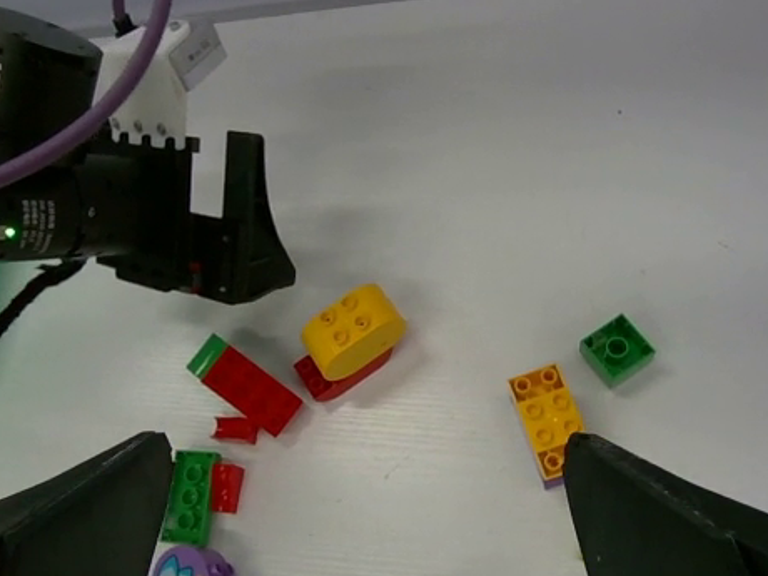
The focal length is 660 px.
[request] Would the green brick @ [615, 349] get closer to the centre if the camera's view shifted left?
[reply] No.
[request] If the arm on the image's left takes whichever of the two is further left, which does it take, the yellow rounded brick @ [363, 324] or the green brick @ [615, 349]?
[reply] The yellow rounded brick.
